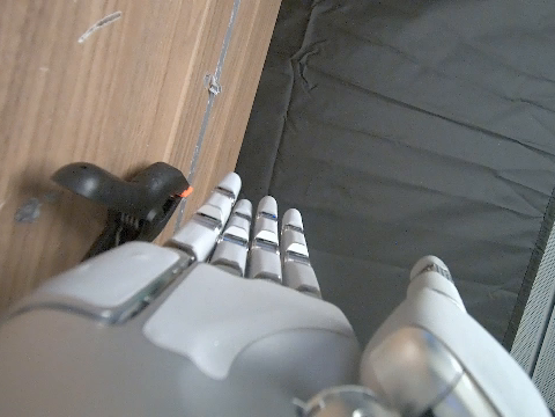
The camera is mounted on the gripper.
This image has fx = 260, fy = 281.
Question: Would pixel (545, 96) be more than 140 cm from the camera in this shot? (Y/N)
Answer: N

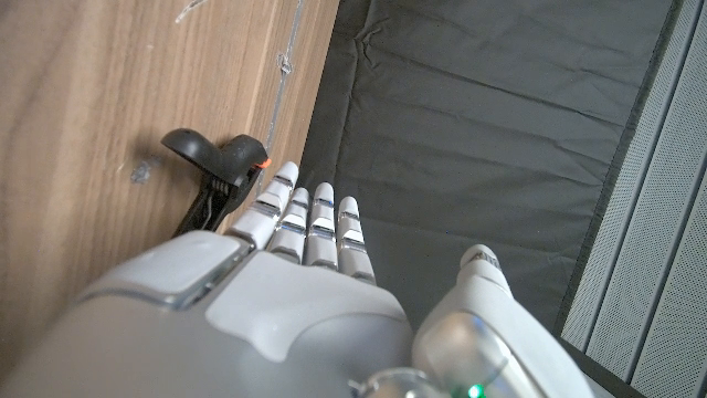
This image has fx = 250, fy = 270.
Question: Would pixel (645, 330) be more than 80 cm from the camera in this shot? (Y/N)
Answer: Y

